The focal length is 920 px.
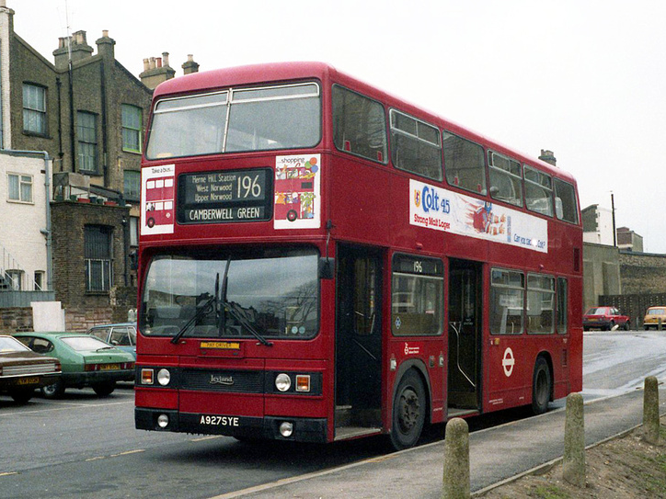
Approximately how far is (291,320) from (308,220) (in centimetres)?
113

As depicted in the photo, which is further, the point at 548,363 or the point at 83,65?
the point at 83,65

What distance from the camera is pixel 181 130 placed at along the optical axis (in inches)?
438

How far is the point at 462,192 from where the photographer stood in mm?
13766

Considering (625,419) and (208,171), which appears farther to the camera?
(625,419)

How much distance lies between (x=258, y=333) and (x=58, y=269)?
3006cm

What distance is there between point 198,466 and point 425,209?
15.0 ft

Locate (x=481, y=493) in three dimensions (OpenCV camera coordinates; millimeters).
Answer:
(1327, 2177, 8177)

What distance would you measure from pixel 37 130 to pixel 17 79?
2402 mm

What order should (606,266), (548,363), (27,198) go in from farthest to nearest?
(606,266) > (27,198) > (548,363)

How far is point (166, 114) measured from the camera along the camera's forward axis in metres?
11.4

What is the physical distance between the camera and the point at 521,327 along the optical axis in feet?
52.7

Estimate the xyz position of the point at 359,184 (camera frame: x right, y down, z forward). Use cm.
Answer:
(31, -77, 1085)

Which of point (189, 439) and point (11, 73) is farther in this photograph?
point (11, 73)

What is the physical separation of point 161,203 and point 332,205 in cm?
218

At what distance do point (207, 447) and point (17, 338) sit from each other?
10778 mm

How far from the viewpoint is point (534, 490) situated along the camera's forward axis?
879 cm

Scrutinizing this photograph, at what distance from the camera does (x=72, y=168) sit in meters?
42.9

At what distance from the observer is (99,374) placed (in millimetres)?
21025

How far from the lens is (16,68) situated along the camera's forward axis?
132 ft

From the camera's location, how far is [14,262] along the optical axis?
36.8 metres

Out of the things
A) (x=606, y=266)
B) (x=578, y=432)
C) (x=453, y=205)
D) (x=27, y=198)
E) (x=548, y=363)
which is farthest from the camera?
(x=606, y=266)

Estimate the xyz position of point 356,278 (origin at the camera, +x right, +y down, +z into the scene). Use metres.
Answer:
(0.30, 0.37, 11.64)
